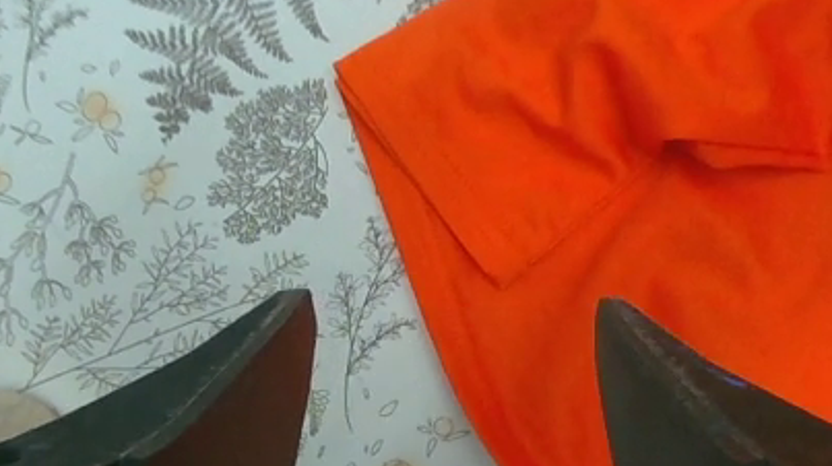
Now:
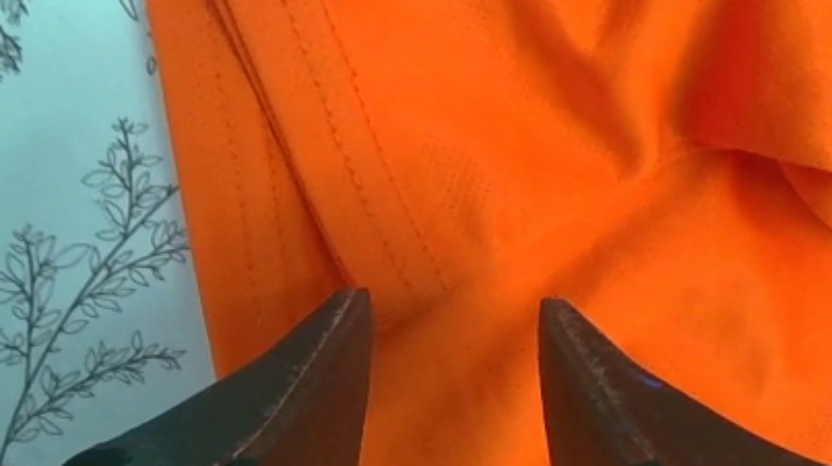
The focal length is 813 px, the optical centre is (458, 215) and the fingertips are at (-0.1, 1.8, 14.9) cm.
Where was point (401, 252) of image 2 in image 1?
[500, 245]
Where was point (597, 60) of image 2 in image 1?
[562, 127]
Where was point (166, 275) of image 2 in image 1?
[400, 283]
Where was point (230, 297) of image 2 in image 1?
[427, 288]
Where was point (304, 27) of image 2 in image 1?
[430, 156]
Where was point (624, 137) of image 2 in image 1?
[598, 160]
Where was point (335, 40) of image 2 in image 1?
[444, 157]
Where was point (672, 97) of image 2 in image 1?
[619, 134]
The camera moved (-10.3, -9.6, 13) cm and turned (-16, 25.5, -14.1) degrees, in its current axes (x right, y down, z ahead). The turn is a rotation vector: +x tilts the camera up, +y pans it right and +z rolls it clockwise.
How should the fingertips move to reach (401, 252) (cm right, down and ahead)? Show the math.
Same point in image 1: (500, 245)
Lens distortion: small
With the camera's turn undone = (500, 245) rotated by (16, -25.5, 14.1) degrees = (138, -33)
Parallax in y = -33 - 252 = -285 px
Pixels from centre = -33 - 215 = -248 px
Depth = (focal length · move down - pixels from centre · move ahead) / parallax = (813 · (-9.6) - (-248) · 13) / (-285) = (-7804.8 - (-3224)) / (-285) = -4580.8 / (-285) = 16.1 cm
Right of the camera = (x - centre x) · depth / focal length = (401 - 458) · 16.1 / 813 = -1.1 cm
Down from the camera = (y - centre y) · depth / focal length = (252 - 215) · 16.1 / 813 = 0.7 cm
Offset = (right, down, depth) - fingertips = (-1.1, 0.7, 16.1) - (-0.1, 1.8, 14.9) = (-1.0, -1.1, 1.2) cm
Would closing now pinch that exact spot? no
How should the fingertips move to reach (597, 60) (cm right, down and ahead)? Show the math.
Same point in image 1: (562, 127)
Lens distortion: small
With the camera's turn undone = (562, 127) rotated by (16, -25.5, 14.1) degrees = (238, -142)
Parallax in x = 238 - 597 = -359 px
Pixels from centre = 238 - 458 = -220 px
Depth = (focal length · move right - pixels from centre · move ahead) / parallax = (813 · (-10.3) - (-220) · 13) / (-359) = (-8373.9 - (-2860)) / (-359) = -5513.9 / (-359) = 15.4 cm
Right of the camera = (x - centre x) · depth / focal length = (597 - 458) · 15.4 / 813 = 2.6 cm
Down from the camera = (y - centre y) · depth / focal length = (60 - 215) · 15.4 / 813 = -2.9 cm
Offset = (right, down, depth) - fingertips = (2.6, -2.9, 15.4) - (-0.1, 1.8, 14.9) = (2.7, -4.7, 0.5) cm
Would closing now pinch that exact spot? no
